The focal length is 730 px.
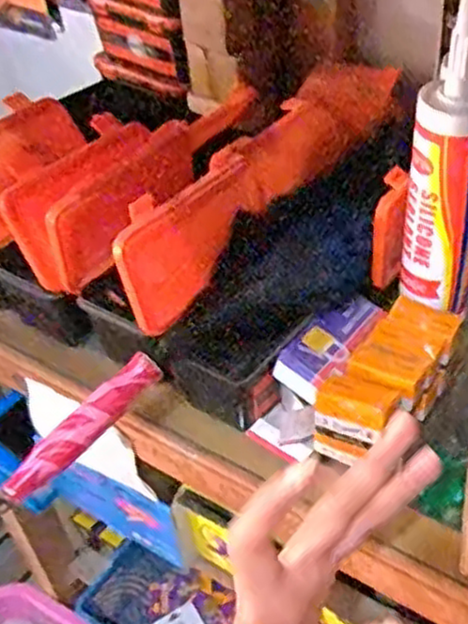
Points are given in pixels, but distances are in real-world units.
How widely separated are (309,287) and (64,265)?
180 mm

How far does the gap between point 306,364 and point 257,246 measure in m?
0.098

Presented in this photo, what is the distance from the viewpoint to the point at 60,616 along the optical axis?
1084 mm

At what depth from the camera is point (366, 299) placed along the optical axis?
56.5 cm

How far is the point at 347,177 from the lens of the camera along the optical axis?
1.954 ft

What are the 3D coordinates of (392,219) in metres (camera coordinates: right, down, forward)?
(0.119, -0.067, 0.539)

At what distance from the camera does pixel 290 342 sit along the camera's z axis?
52.4cm

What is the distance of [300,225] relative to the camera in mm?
568

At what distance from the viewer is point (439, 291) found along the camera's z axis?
0.520 metres

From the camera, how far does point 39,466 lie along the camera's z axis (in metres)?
0.467

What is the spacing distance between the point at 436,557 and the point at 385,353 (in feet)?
0.461

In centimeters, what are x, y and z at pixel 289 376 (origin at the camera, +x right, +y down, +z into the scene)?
(4.1, 4.7, 51.4)

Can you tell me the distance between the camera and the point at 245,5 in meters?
0.713

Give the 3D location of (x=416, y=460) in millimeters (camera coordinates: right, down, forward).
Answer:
(89, 73, 340)

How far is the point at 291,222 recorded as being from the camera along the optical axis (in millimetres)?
569
